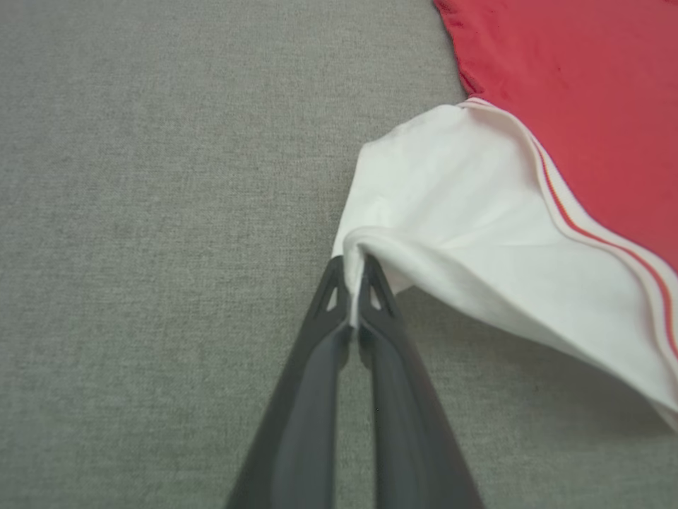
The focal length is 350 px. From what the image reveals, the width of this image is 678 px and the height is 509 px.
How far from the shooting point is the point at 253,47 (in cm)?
20.8

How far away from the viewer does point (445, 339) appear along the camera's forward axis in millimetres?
136

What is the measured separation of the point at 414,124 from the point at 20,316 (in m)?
0.187

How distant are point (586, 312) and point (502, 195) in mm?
59

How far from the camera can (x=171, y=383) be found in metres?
0.122

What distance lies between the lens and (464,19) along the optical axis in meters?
0.236

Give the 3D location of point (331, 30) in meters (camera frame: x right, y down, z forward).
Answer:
(-0.005, -0.149, 0.222)

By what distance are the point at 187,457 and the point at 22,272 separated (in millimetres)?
98

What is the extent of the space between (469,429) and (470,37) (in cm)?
23.9

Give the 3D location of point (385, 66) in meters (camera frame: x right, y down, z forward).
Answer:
(0.028, -0.115, 0.205)

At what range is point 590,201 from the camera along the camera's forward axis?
0.555 feet

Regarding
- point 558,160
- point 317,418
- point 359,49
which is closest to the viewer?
point 317,418

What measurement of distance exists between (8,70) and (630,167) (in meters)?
0.365

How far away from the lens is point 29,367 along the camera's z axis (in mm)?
119

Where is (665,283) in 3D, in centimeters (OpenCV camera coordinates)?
(14.3, 1.3, 14.6)

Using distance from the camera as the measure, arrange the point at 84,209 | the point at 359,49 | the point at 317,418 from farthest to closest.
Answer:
the point at 359,49 → the point at 84,209 → the point at 317,418

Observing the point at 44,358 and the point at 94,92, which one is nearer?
the point at 44,358

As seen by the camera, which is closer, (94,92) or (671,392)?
(671,392)

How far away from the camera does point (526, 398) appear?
130 mm

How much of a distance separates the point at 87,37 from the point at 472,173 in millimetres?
252

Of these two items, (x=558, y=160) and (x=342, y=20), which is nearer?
(x=558, y=160)

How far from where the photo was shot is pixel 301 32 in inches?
8.61

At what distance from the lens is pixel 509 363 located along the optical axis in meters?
0.134
